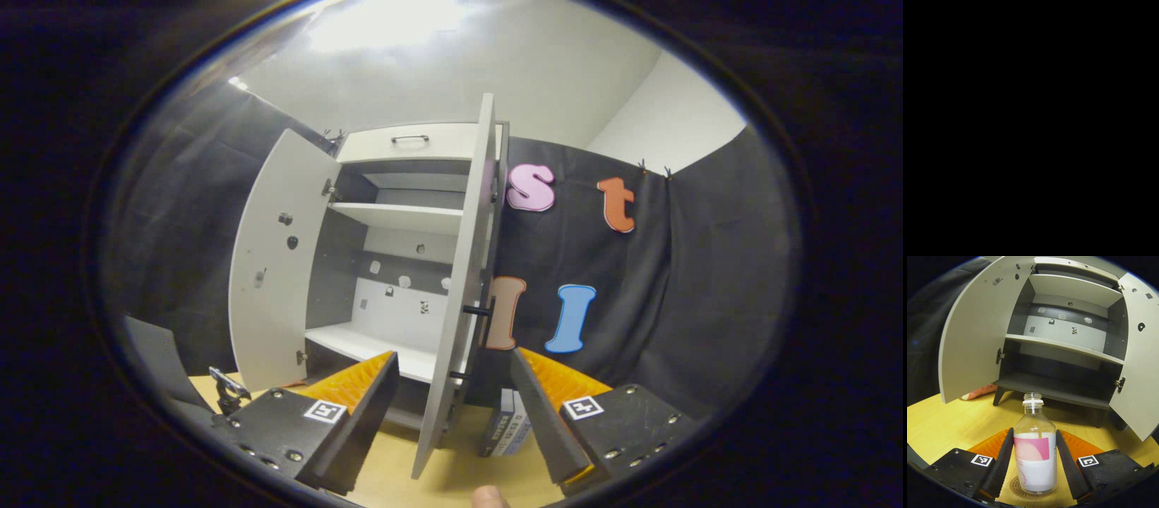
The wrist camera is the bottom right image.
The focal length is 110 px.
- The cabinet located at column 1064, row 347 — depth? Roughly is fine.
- around 348 mm
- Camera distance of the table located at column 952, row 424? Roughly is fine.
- around 284 mm
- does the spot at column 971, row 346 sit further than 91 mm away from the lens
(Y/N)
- Y
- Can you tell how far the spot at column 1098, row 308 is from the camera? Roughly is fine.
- around 445 mm
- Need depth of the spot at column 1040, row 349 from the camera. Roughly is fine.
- around 581 mm
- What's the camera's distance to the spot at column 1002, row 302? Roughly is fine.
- around 253 mm
